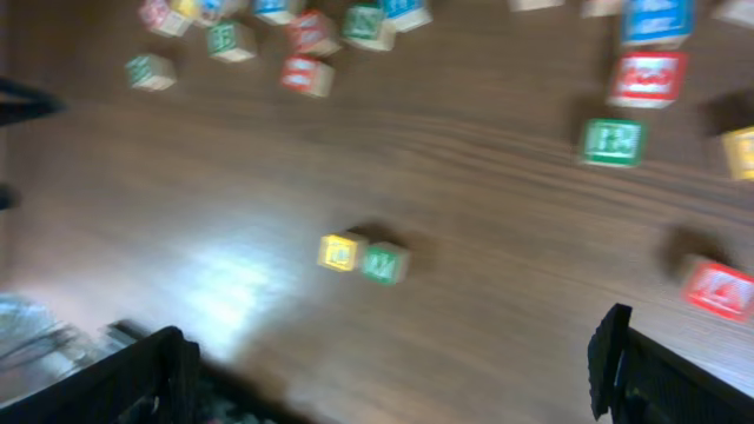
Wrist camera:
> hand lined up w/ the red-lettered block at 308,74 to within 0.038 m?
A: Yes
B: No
B: No
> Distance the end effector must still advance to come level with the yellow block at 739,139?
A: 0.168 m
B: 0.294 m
A: 0.168 m
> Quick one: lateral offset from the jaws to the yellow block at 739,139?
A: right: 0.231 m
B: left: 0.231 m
A: right: 0.231 m
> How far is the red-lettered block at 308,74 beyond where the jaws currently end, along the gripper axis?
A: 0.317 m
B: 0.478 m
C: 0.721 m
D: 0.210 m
A: 0.317 m
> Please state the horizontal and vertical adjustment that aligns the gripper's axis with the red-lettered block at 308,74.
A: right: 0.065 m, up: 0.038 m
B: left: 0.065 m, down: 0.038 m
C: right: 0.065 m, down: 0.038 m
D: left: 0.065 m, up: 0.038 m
D: left: 0.065 m, up: 0.038 m
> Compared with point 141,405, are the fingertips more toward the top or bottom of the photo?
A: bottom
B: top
B: top
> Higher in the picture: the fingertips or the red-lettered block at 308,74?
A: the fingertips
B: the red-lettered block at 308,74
B: the red-lettered block at 308,74
